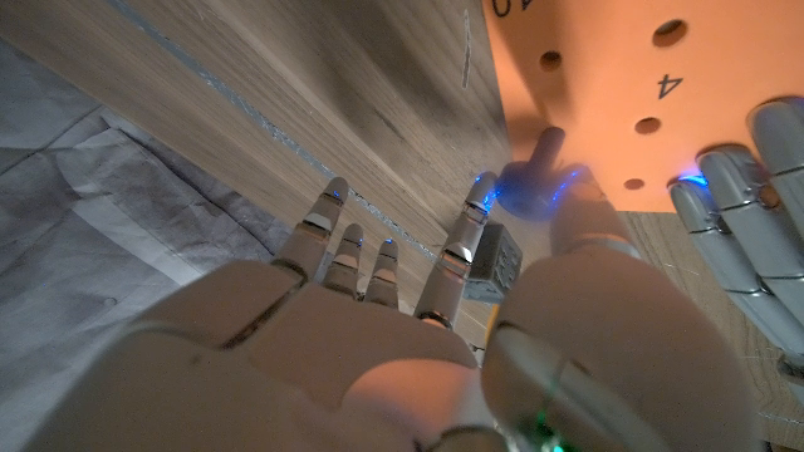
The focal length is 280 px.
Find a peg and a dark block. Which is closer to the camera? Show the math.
Peg: pixel (540, 187), depth: about 12.7 cm
Dark block: pixel (496, 265), depth: about 24.5 cm
Depths: 12.7 < 24.5
Closer to the camera: peg
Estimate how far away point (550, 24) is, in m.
0.109
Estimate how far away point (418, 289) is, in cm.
54.2
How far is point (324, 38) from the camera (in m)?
0.164
